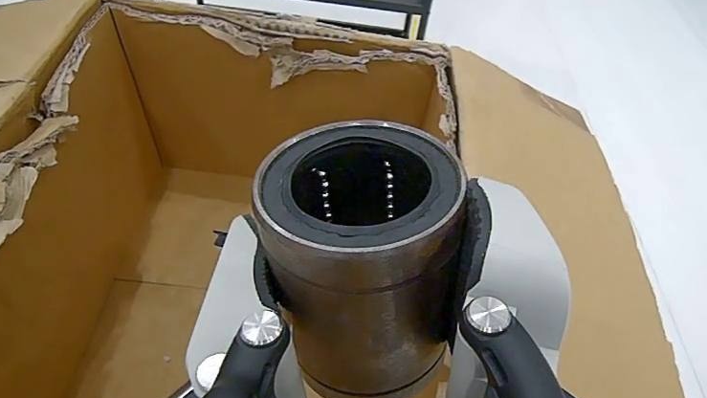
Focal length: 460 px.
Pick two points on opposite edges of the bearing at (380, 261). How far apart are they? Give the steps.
True span ~ 7.4 cm
Edge pixels: (339, 122), (418, 390)
Span in pixels = sqrt((418 - 339)**2 + (390 - 122)**2) = 279 px
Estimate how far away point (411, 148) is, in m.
0.114
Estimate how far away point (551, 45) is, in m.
1.983
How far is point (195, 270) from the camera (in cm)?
34.8
